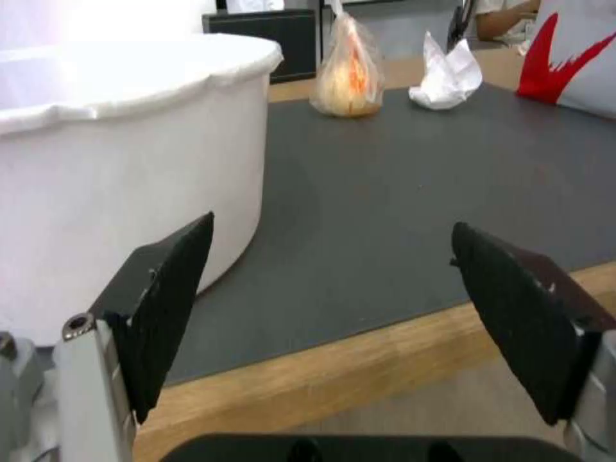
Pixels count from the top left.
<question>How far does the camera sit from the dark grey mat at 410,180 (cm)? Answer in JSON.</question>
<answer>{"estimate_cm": 27.6}</answer>
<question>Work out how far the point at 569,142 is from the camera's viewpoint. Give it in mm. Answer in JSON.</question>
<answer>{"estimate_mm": 323}</answer>
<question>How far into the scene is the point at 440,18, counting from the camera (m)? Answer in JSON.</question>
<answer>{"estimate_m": 3.036}</answer>
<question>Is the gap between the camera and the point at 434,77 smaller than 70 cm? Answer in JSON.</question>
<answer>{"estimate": true}</answer>
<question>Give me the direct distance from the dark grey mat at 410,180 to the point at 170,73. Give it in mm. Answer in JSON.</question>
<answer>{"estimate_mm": 225}</answer>
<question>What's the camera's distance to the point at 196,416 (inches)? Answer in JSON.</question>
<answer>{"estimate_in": 5.3}</answer>
